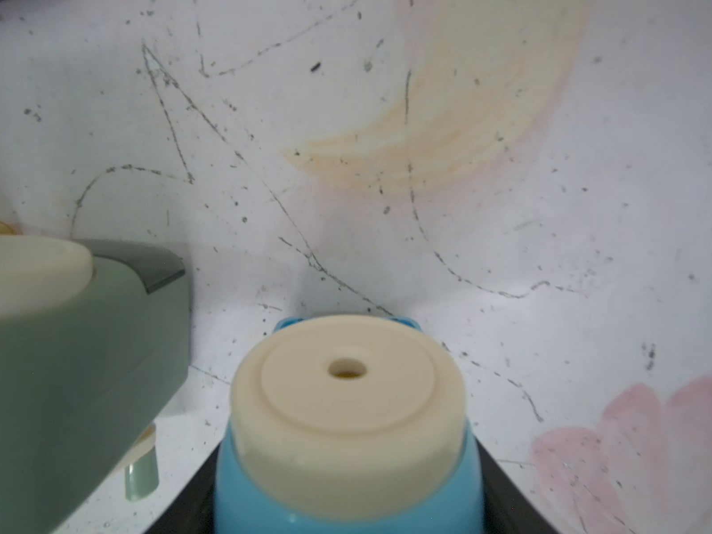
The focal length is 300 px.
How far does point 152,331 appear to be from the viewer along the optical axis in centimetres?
10.4

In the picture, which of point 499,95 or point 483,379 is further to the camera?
point 483,379

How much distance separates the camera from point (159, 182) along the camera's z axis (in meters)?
0.12

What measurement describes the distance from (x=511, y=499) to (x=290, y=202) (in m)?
0.11

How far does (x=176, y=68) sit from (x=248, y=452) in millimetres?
130

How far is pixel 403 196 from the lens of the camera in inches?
5.06

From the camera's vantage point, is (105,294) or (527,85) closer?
(105,294)

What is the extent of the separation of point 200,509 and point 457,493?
0.05 metres

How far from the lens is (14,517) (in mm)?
66

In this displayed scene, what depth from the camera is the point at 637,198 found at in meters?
0.13

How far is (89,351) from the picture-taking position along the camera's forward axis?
76 mm

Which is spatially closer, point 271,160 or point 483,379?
point 271,160

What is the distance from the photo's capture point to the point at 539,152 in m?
0.13

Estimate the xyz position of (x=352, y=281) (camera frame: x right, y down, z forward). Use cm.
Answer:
(-0.2, 0.6, 13.5)

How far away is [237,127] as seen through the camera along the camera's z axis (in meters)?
0.12

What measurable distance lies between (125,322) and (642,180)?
0.670ft

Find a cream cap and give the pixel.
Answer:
(345,392)

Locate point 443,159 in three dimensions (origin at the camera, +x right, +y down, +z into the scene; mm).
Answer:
(36, -42, 126)
